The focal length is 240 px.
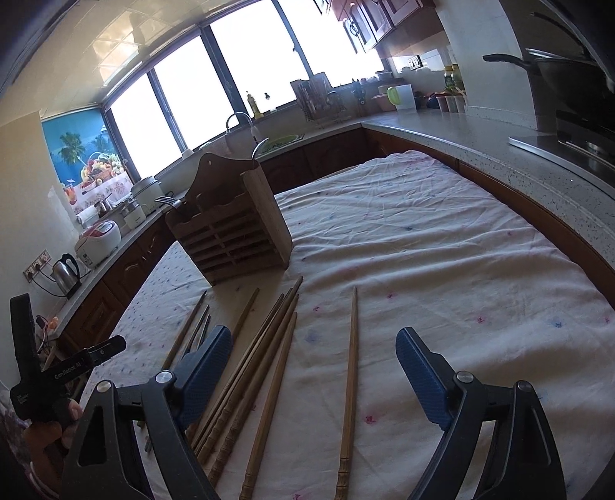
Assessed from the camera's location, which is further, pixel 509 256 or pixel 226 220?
pixel 226 220

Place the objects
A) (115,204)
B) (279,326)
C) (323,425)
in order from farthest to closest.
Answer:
(115,204) > (279,326) > (323,425)

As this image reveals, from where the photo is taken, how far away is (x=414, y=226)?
0.946ft

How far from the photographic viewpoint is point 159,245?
1.312 meters

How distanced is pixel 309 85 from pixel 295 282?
5.110 ft

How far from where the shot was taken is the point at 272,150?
4.114ft

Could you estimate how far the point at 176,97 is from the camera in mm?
1499

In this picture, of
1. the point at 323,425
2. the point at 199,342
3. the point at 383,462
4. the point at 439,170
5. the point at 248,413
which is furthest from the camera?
the point at 439,170

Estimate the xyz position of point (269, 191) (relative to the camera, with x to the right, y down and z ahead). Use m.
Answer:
(-0.059, -0.100, 0.312)

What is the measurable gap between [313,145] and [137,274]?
1.233 meters

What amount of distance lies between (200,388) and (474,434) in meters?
0.095

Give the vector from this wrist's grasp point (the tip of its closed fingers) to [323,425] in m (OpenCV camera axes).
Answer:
(0.007, 0.078, 0.012)

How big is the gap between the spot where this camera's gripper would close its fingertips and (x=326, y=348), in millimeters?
77

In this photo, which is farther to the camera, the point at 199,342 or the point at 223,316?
the point at 223,316

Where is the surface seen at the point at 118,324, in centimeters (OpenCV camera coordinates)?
(-44.0, 13.7, 38.9)

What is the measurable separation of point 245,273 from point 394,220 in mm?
231

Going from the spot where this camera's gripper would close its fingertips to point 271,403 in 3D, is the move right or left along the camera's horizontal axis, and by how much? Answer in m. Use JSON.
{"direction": "left", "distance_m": 0.034}

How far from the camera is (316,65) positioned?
1424 mm

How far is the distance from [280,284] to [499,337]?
9.78 inches

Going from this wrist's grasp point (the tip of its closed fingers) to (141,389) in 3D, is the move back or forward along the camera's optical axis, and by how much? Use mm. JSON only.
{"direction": "back", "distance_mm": 71}

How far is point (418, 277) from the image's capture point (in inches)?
8.59

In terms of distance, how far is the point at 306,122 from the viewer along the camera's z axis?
154.0cm

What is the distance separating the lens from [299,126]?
1.565 m

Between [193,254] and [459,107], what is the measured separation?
40.62 inches

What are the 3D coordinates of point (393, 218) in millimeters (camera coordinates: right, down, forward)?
(117, -66, 322)

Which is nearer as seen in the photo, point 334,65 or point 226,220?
point 226,220

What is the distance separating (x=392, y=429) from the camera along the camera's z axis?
0.121 m
